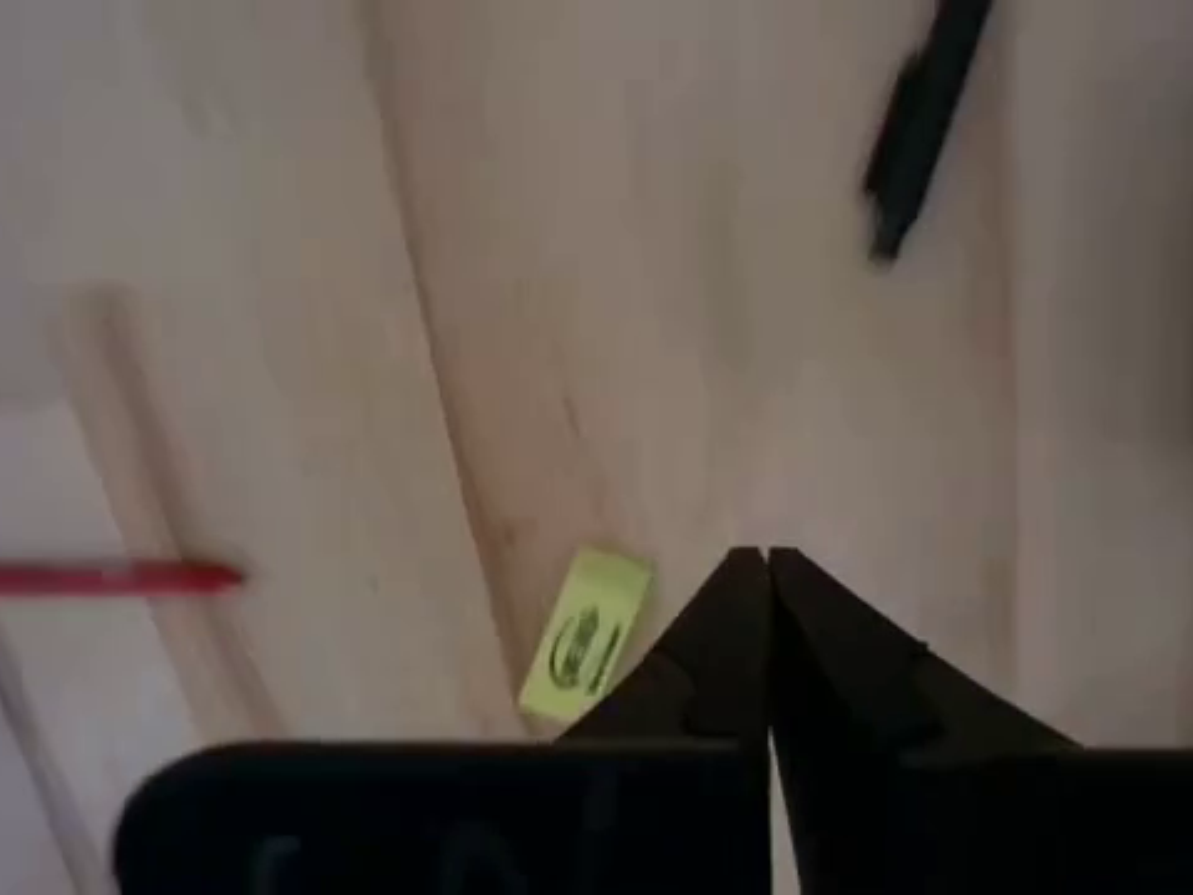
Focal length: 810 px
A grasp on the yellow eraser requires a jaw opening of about 2.0 centimetres.
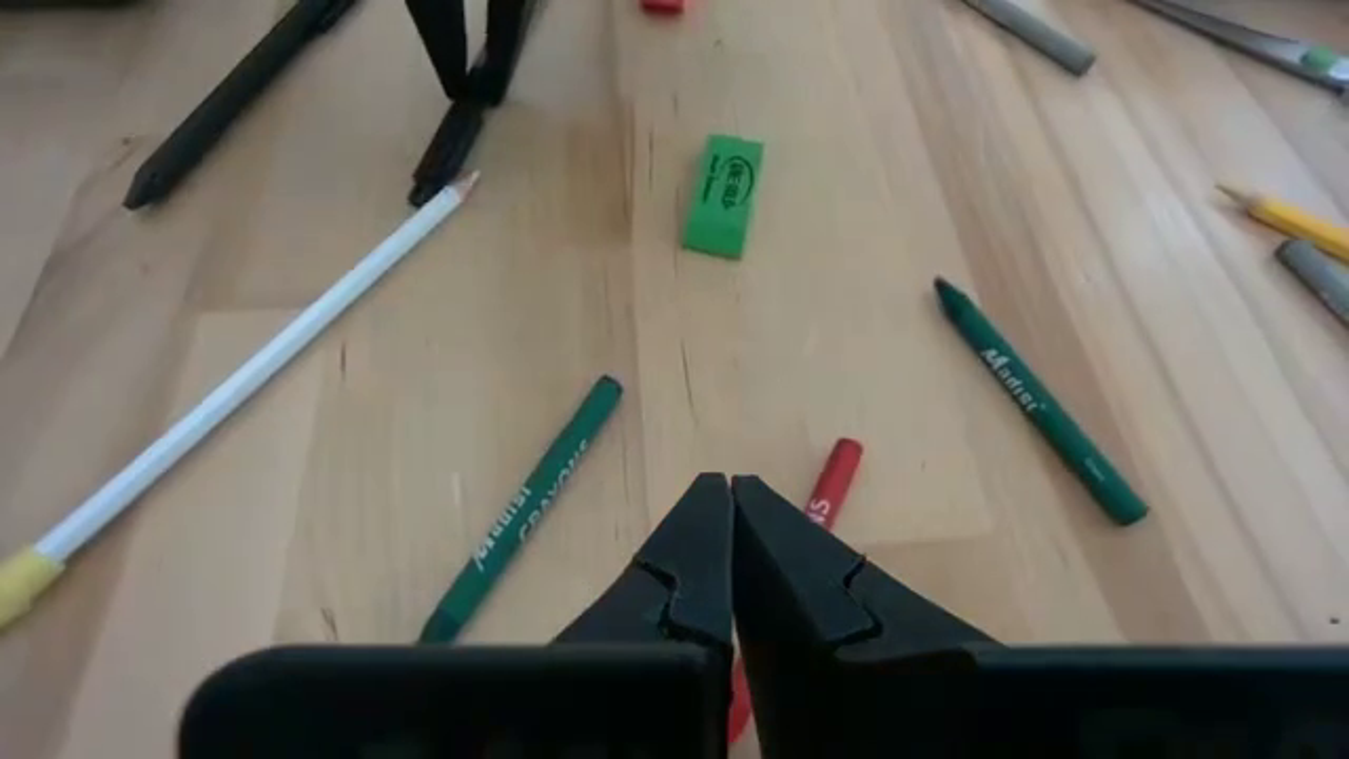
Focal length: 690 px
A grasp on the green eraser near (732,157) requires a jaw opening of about 2.0 centimetres.
